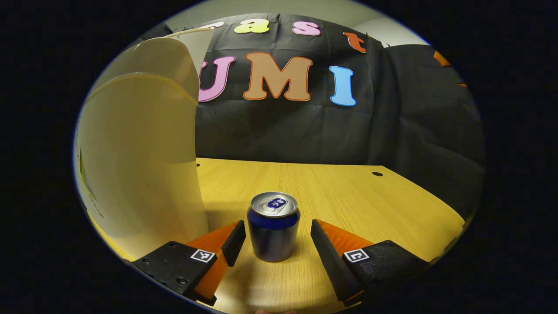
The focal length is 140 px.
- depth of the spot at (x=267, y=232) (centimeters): 12.2
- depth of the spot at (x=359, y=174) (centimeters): 50.6
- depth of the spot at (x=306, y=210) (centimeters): 28.5
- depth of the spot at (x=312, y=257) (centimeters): 15.3
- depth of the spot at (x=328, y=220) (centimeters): 24.7
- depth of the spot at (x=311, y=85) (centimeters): 55.3
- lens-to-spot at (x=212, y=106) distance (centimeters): 57.5
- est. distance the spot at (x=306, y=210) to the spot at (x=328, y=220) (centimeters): 5.7
